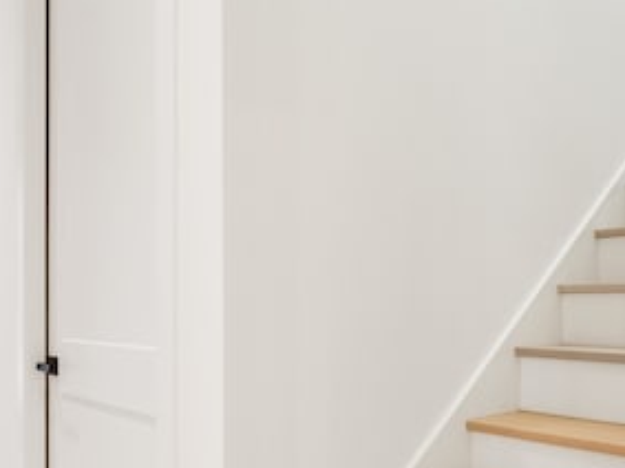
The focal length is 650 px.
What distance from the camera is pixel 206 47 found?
1.44 meters

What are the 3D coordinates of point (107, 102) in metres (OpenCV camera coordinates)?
(-0.63, -0.40, 1.98)

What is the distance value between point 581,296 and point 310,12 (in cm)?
126

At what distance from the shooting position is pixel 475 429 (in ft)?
6.03

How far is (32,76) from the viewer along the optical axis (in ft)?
7.50

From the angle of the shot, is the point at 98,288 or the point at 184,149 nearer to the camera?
the point at 184,149

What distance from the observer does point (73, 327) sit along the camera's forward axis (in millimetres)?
2048

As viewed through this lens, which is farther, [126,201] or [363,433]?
[126,201]

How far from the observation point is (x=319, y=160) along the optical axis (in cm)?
156

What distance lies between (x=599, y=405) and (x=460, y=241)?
22.7 inches

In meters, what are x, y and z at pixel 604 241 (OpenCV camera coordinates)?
(0.96, 0.04, 2.42)

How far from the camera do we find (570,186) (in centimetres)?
233

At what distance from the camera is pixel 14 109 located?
7.76 feet

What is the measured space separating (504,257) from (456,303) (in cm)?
27

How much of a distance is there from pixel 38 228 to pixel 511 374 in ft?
5.35

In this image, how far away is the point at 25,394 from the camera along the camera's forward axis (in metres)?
2.12

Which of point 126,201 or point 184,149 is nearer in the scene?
point 184,149

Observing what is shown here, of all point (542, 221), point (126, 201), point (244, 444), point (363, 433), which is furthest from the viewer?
point (542, 221)

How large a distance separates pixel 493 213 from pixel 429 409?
24.3 inches

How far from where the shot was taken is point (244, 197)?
139 cm

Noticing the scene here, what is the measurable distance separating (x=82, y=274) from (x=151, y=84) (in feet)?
2.16

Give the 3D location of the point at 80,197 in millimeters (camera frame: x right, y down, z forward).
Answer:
(-769, -121, 2090)

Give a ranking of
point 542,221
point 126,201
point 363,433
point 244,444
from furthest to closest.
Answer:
1. point 542,221
2. point 126,201
3. point 363,433
4. point 244,444
